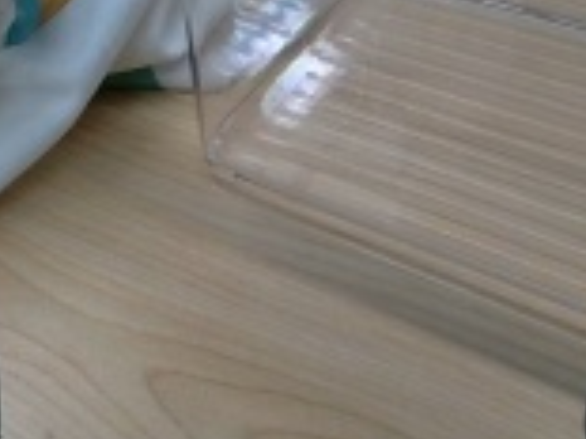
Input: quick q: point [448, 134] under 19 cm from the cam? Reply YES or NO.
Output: NO
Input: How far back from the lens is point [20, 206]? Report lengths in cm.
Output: about 23.3 cm
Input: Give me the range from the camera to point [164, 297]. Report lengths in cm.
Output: about 21.0 cm
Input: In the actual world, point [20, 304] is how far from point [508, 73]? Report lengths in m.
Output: about 0.166 m
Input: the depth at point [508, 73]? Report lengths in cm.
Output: about 26.8 cm
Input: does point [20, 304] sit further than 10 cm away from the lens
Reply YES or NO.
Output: YES
